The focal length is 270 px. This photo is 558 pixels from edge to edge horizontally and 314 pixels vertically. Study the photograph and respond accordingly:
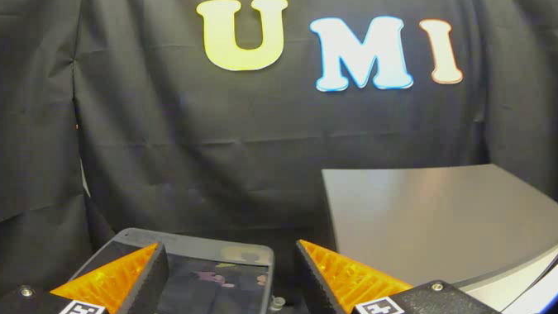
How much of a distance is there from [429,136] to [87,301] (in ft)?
3.498

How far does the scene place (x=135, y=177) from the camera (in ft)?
2.772

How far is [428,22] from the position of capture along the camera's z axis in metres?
0.810

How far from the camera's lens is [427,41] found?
0.829 meters

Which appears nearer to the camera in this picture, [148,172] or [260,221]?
[148,172]

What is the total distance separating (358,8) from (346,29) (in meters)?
0.116

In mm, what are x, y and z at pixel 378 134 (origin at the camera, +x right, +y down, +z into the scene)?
(356, -86, 921)

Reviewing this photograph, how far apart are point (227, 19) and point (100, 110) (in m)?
0.580

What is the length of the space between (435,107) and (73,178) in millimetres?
1329

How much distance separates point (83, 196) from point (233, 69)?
2.440 feet

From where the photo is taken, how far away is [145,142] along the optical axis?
2.741 feet

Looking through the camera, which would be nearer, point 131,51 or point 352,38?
point 131,51

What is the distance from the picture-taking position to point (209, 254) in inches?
19.16

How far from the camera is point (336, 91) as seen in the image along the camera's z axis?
0.898 meters

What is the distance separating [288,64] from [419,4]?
0.633m

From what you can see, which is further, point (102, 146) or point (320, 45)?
point (320, 45)

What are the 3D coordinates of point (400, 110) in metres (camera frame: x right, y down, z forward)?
(0.443, -0.180, 0.895)

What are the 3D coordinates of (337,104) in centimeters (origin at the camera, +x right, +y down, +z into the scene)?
(20.6, -20.2, 90.4)

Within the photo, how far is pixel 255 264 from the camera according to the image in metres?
0.475

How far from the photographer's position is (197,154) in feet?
2.914

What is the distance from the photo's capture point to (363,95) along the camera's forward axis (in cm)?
89.3
